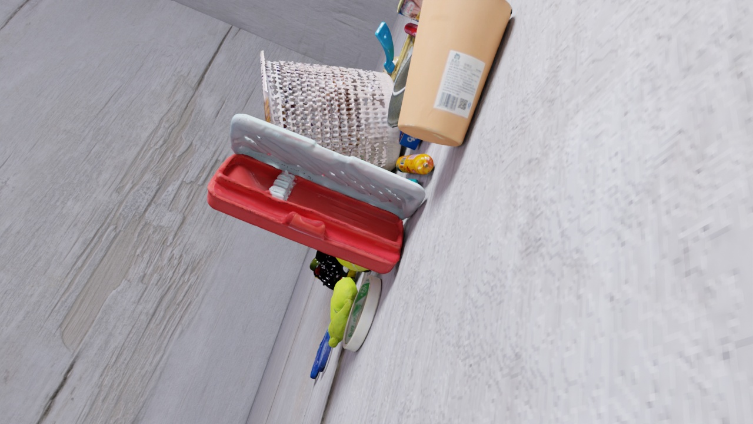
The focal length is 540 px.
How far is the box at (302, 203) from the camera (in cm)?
53.4
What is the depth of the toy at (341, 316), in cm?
69.4
